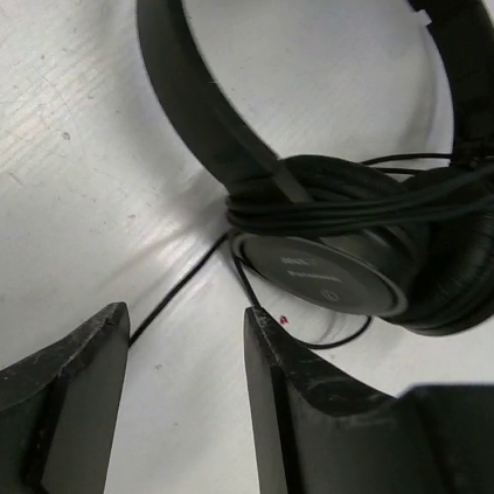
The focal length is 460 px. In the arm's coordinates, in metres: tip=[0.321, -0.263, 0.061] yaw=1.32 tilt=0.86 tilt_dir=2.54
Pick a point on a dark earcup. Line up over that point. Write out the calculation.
Dark earcup: pixel (331, 179)
Spot straight below the gripper: (150, 296)
Offset right in the picture: about 0.046 m
Offset up in the picture: about 0.045 m
Picture right, in the arm's axes = (cos(yaw), sin(yaw)) = (cos(1.32), sin(1.32)) = (0.248, 0.969)
Picture up, in the arm's axes = (-sin(yaw), cos(yaw)) = (-0.969, 0.248)
Move = offset right * picture right + offset up * picture up = 0.046 * (0.248, 0.969) + 0.045 * (-0.969, 0.248) = (-0.032, 0.056) m
Target = tip + move = (0.321, -0.263) + (-0.032, 0.056) = (0.289, -0.207) m
Length of the move = sqrt((-0.032)^2 + 0.056^2) = 0.064 m
Lined up before the move (within 0.02 m)? 0.064 >= 0.02, so no
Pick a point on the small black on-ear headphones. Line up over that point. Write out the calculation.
Small black on-ear headphones: pixel (426, 254)
Spot straight below the gripper: (150, 296)
Offset right in the picture: about 0.086 m
Offset up in the picture: about 0.020 m
Picture right, in the arm's axes = (cos(yaw), sin(yaw)) = (cos(1.32), sin(1.32)) = (0.248, 0.969)
Picture up, in the arm's axes = (-sin(yaw), cos(yaw)) = (-0.969, 0.248)
Move = offset right * picture right + offset up * picture up = 0.086 * (0.248, 0.969) + 0.020 * (-0.969, 0.248) = (0.002, 0.088) m
Target = tip + move = (0.321, -0.263) + (0.002, 0.088) = (0.323, -0.175) m
Length of the move = sqrt(0.002^2 + 0.088^2) = 0.088 m
Lined up before the move (within 0.02 m)? 0.088 >= 0.02, so no
